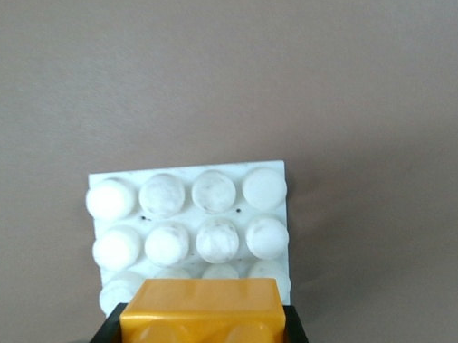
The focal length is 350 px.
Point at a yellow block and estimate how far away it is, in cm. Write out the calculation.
Position in the image: (208, 335)
Opposite edges: (123, 339), (281, 339)
Apparent span = 281 - 123 = 158 px
Actual span ~ 6.2 cm
Depth = focal length * actual span / apparent span = 350 * 6.2 / 158 = 13.7 cm
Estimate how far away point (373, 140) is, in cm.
24.5
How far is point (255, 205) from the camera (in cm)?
22.7
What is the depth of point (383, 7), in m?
0.233
